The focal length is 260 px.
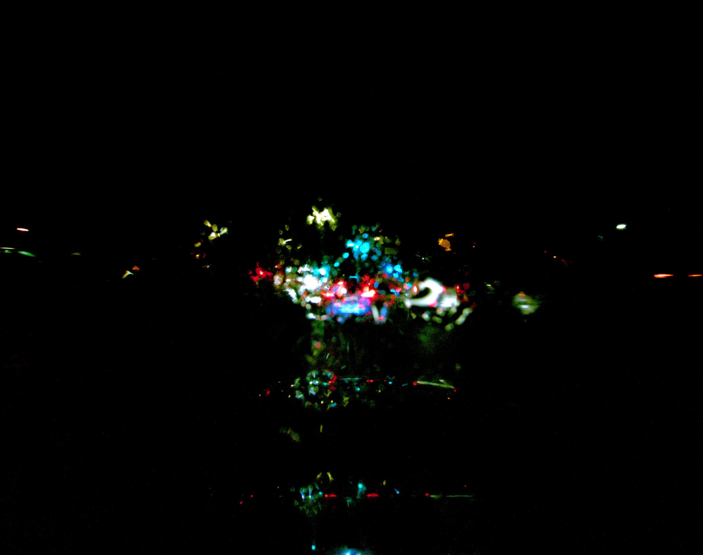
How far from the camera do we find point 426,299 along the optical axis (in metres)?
8.93

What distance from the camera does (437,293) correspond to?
889 centimetres

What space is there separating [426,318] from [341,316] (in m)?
2.97

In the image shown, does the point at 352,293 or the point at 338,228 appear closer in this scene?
the point at 352,293

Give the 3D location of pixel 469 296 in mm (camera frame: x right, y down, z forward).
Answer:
(3828, 675, 8919)

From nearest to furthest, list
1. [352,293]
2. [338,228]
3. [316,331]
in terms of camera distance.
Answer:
[316,331]
[352,293]
[338,228]

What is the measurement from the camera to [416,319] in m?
8.94

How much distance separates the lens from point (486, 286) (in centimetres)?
878

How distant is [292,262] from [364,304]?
101 inches

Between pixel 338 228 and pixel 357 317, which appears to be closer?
pixel 357 317

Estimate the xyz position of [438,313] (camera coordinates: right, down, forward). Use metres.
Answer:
(2.76, 1.27, 8.88)

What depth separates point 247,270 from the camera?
657 cm

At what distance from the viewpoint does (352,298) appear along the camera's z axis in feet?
26.4

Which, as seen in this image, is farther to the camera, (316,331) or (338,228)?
(338,228)

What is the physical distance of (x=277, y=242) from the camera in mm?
6634

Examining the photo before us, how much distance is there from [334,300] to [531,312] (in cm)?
619

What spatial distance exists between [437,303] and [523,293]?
8.57 ft

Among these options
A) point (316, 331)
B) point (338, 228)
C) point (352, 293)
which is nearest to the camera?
point (316, 331)

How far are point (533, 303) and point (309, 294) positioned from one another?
1721 cm

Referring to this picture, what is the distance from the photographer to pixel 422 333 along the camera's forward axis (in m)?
8.63

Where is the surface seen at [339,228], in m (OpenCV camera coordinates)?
(-4.65, -13.40, 74.53)

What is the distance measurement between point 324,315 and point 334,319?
12.2 inches

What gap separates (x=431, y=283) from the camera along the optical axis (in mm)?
8996
